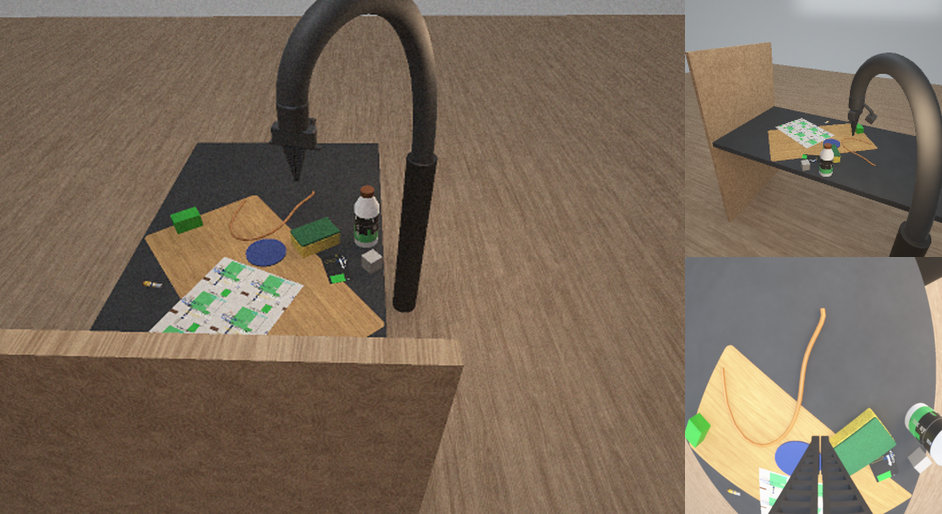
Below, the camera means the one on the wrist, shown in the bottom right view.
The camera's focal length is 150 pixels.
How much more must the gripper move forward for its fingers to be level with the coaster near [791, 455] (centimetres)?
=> 11.6 cm or so.
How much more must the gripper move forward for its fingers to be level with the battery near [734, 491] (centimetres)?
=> 11.8 cm or so.
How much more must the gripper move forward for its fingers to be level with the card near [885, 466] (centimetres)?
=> 11.1 cm or so.
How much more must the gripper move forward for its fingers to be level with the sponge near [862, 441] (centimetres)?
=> 7.7 cm or so.
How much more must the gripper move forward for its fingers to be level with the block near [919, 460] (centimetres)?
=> 8.3 cm or so.
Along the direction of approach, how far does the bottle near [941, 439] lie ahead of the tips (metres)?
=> The bottle near [941, 439] is 0.020 m ahead.
